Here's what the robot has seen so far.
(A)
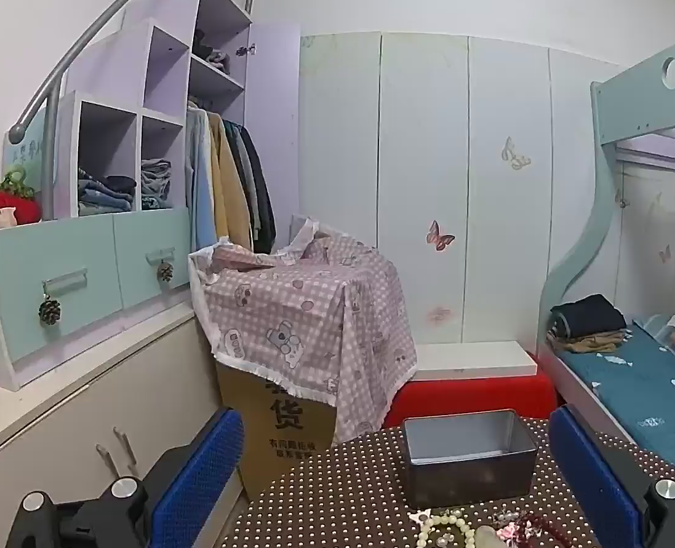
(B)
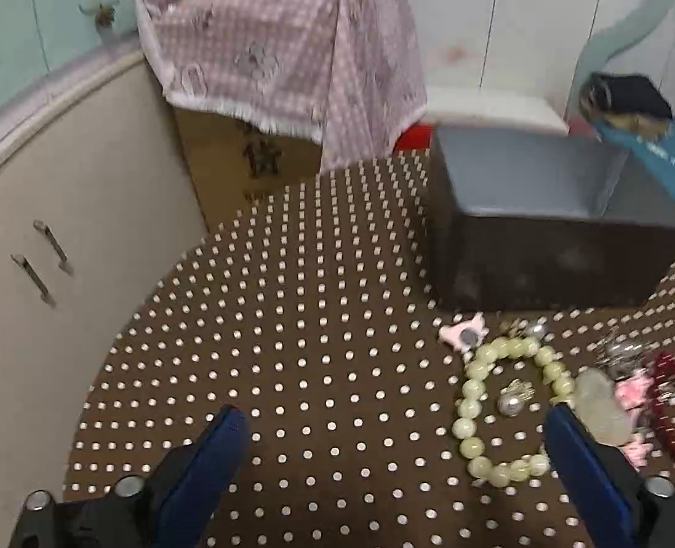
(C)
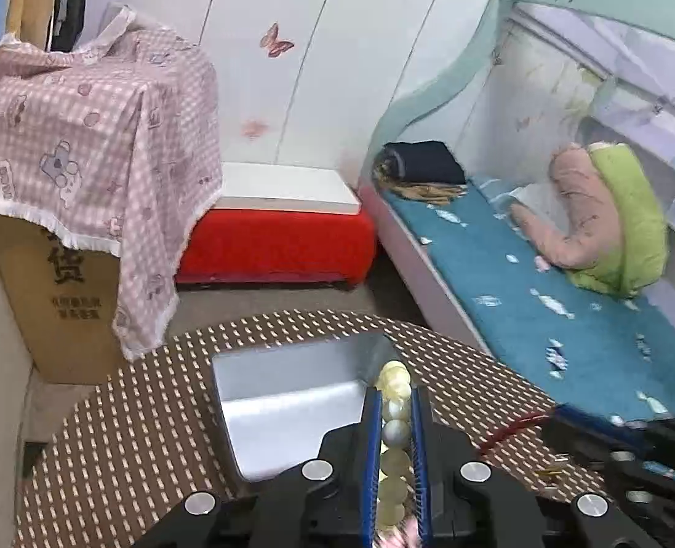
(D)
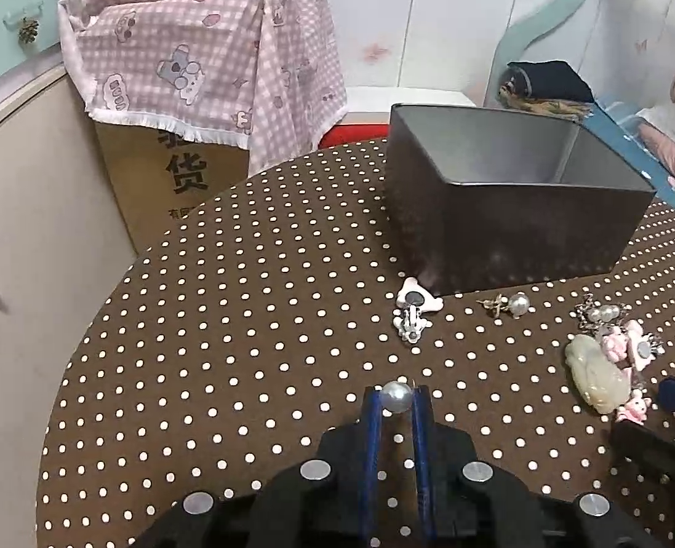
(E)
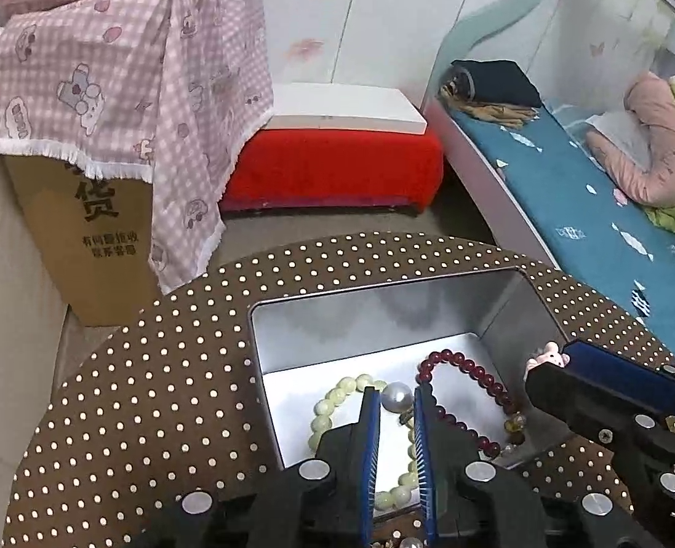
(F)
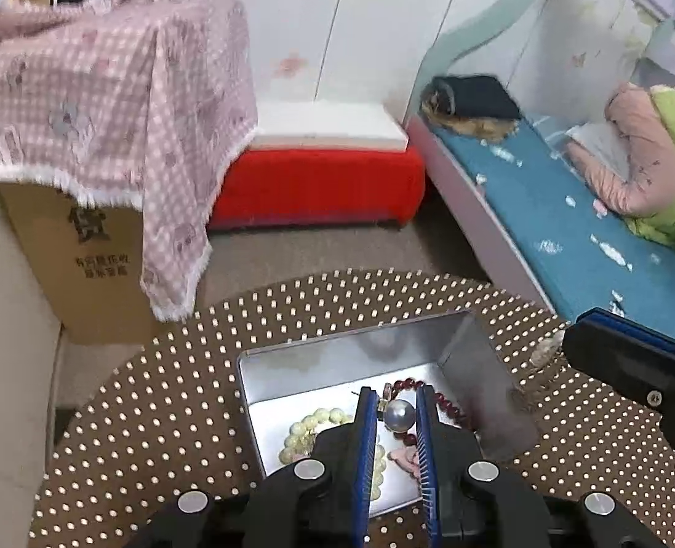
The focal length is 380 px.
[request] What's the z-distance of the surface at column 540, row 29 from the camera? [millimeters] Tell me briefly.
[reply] Close to 1203 millimeters.
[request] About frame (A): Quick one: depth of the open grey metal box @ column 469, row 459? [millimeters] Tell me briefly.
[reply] I'd say 340 millimeters.
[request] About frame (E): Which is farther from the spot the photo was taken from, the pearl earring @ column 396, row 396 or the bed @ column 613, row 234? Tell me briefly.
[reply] The bed is further.
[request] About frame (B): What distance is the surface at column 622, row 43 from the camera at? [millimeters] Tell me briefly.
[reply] Somewhere near 978 millimeters.
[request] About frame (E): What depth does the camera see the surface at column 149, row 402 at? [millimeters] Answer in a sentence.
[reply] The camera is 186 millimeters from the surface at column 149, row 402.
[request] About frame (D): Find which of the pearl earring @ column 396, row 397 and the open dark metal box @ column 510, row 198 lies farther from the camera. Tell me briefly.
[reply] The open dark metal box, I'd say.
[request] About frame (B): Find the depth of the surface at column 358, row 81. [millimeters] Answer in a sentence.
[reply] The camera is 673 millimeters from the surface at column 358, row 81.
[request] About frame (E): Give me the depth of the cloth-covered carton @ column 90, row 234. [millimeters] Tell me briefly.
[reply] 749 millimeters, roughly.
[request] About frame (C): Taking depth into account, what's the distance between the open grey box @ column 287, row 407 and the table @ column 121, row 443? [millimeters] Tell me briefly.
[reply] About 146 millimeters, straight-line.
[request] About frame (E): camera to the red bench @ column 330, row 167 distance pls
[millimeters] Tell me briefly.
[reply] Maybe 1200 millimeters.
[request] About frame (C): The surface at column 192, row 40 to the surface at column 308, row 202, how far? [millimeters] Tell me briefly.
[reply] Approximately 764 millimeters.
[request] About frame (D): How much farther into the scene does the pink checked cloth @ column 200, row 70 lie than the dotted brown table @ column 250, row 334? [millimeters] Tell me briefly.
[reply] 437 millimeters.
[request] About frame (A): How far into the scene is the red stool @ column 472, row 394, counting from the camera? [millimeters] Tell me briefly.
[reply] Depth: 1376 millimeters.
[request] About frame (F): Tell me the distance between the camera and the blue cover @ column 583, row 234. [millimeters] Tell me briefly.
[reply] That's 975 millimeters.
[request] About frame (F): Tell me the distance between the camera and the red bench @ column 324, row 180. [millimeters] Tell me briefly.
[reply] About 1229 millimeters.
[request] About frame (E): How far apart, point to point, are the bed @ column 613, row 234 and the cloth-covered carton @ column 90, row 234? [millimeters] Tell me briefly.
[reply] Estimated: 1372 millimeters.
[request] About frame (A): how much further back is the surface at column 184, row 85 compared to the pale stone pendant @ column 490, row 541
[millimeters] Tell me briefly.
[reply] It's 843 millimeters deeper.
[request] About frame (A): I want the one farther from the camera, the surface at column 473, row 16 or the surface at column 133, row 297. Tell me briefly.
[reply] The surface at column 473, row 16, it's more distant.
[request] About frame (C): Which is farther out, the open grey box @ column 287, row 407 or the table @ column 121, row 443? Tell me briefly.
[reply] The open grey box is deeper.
